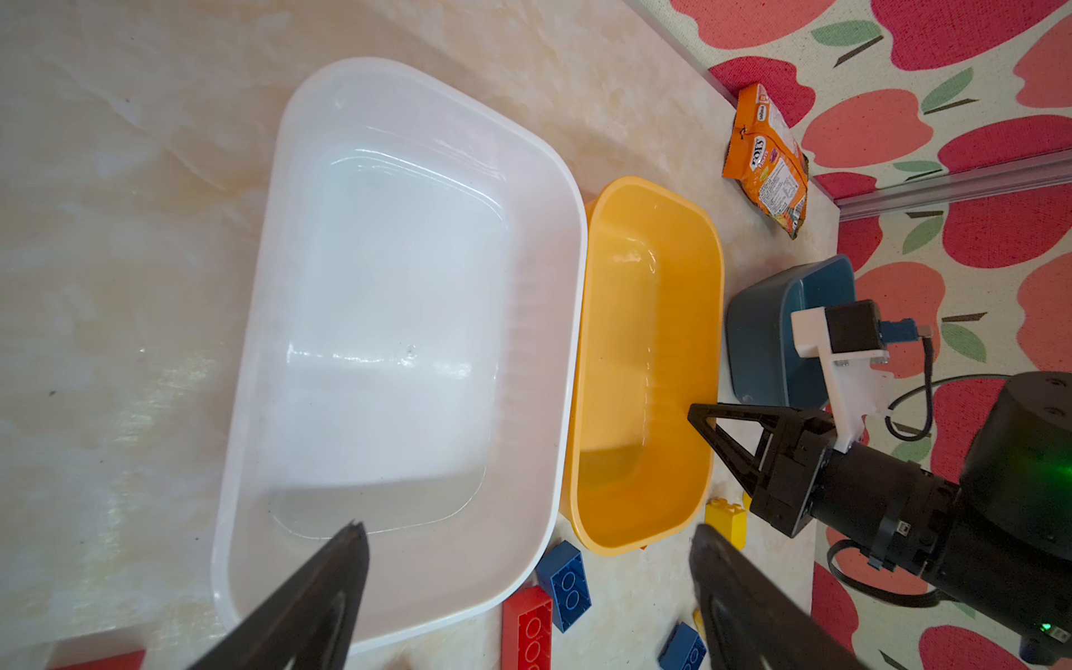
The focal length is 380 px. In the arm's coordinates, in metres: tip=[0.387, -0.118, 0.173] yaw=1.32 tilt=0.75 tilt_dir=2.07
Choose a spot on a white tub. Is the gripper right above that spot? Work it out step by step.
White tub: at (400, 424)
Where the gripper would land: (375, 423)
Error right in the picture ≈ 0.014 m
Error up in the picture ≈ -0.004 m
Picture right, in the arm's axes = (cos(yaw), sin(yaw)) = (cos(1.32), sin(1.32)) = (0.248, 0.969)
Picture up, in the arm's axes = (-sin(yaw), cos(yaw)) = (-0.969, 0.248)
Move = error right * picture right + error up * picture up = 0.014 * (0.248, 0.969) + (-0.004) * (-0.969, 0.248) = (0.007, 0.013) m
New position = tip + move = (0.387, -0.118) + (0.007, 0.013) = (0.394, -0.105) m
Length of the move = sqrt(0.007^2 + 0.013^2) = 0.015 m
Lined up (within 0.02 m)? 0.015 < 0.02, so yes
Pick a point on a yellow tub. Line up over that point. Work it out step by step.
Yellow tub: at (638, 456)
Where the gripper would land: (375, 423)
Error right in the picture ≈ 0.235 m
Error up in the picture ≈ -0.060 m
Picture right, in the arm's axes = (cos(yaw), sin(yaw)) = (cos(1.32), sin(1.32)) = (0.248, 0.969)
Picture up, in the arm's axes = (-sin(yaw), cos(yaw)) = (-0.969, 0.248)
Move = error right * picture right + error up * picture up = 0.235 * (0.248, 0.969) + (-0.060) * (-0.969, 0.248) = (0.116, 0.213) m
New position = tip + move = (0.387, -0.118) + (0.116, 0.213) = (0.503, 0.095) m
Length of the move = sqrt(0.116^2 + 0.213^2) = 0.243 m
Already lined up (within 0.02 m)? 0.243 >= 0.02, so no
